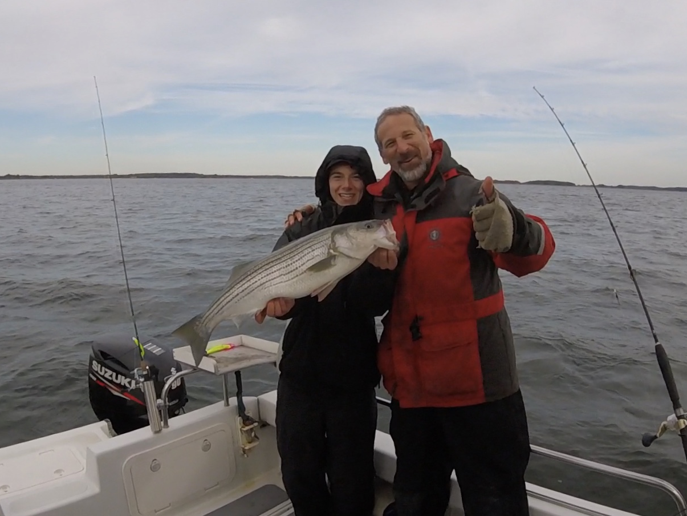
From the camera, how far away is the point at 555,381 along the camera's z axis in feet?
30.1

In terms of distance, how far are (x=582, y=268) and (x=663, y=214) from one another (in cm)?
3029

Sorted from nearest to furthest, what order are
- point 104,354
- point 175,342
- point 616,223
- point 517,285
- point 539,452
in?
1. point 539,452
2. point 104,354
3. point 175,342
4. point 517,285
5. point 616,223

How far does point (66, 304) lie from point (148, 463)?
11312 millimetres

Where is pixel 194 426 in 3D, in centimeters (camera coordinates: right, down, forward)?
(-108, 121, 393)

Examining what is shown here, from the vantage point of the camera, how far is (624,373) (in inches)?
374

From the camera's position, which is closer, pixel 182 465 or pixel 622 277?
pixel 182 465

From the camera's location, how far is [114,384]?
5.04 metres

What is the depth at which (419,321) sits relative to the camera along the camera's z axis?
2799 millimetres

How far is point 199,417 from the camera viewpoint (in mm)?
3997

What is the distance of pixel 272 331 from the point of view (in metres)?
10.8

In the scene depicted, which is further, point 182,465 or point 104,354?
point 104,354

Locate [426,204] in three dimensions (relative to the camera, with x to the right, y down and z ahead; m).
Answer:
(0.43, -0.28, 2.80)

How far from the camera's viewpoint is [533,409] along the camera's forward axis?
8219 mm

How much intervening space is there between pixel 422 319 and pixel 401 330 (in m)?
0.16

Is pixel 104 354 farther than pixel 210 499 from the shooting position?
Yes

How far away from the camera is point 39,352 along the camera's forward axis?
34.2 ft

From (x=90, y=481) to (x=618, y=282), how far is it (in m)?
15.7

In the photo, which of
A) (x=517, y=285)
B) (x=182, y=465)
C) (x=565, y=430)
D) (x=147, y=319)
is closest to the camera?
(x=182, y=465)

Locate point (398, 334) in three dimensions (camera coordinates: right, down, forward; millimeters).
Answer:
(291, 405, 2917)

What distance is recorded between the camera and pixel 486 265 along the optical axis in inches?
109

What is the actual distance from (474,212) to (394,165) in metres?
0.62

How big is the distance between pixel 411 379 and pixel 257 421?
1912 millimetres
